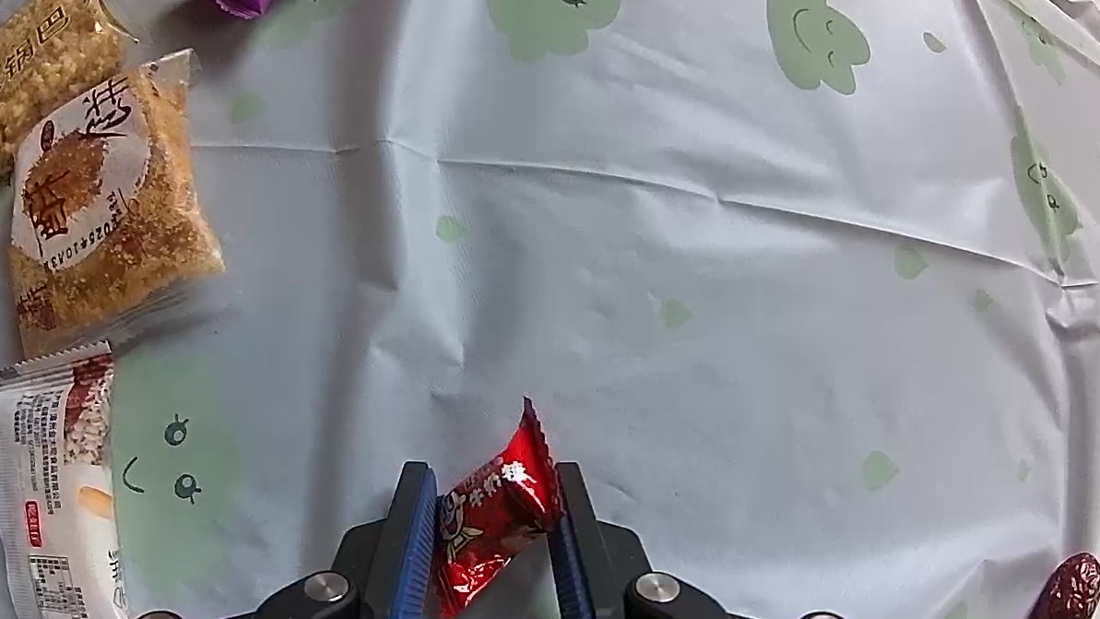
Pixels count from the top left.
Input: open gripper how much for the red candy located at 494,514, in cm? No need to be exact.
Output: 2
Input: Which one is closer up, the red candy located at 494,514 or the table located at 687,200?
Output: red candy
